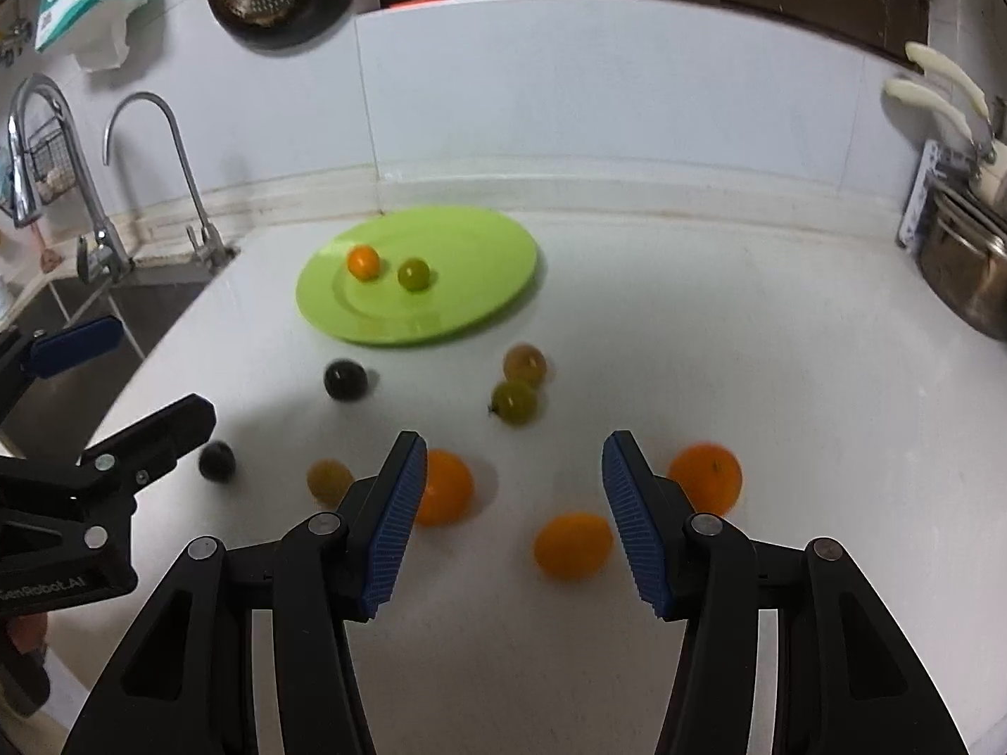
Between the lime-green plate and the orange near (709, 473), the one closer to the camera is the orange.
The green fruit near (514, 404) has a depth from the camera of 25cm.
Looking through the camera, the tap near (209, 251) is about 44cm away.
